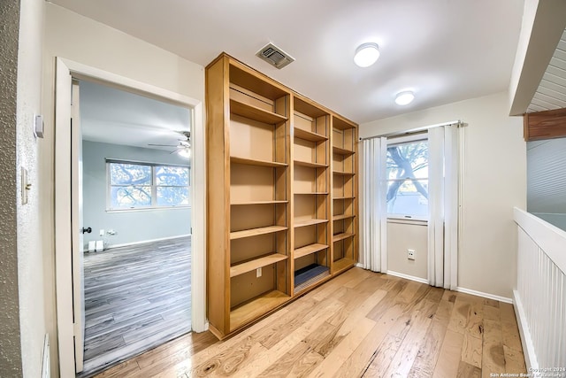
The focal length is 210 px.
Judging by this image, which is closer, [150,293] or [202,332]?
[202,332]

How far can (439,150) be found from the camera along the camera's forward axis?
277 centimetres

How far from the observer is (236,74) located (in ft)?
6.57

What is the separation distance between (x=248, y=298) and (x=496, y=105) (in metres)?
3.66

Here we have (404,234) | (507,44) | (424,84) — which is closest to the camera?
(507,44)

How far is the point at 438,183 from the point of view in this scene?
279 centimetres

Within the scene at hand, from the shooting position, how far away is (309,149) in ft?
10.2

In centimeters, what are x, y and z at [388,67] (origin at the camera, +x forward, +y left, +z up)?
(197, -100, 115)

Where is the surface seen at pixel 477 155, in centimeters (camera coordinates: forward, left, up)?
(259, -242, 42)

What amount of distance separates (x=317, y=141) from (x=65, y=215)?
276 centimetres

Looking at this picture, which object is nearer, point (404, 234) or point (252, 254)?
point (252, 254)

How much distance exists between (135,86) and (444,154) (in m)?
3.48

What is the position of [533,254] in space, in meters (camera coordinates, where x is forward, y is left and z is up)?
(1.54, -1.86, -0.49)

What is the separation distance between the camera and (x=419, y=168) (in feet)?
10.0

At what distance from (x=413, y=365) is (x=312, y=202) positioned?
2.02 metres

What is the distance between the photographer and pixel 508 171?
94.6 inches

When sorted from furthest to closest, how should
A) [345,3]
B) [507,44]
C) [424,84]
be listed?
[424,84] > [507,44] > [345,3]

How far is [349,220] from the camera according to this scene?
3.69m

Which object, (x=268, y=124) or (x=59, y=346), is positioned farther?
(x=268, y=124)

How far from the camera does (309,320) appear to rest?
6.77ft

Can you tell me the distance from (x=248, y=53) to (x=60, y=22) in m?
1.24

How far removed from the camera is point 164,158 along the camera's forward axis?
19.5 ft

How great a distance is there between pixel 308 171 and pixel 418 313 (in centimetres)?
209
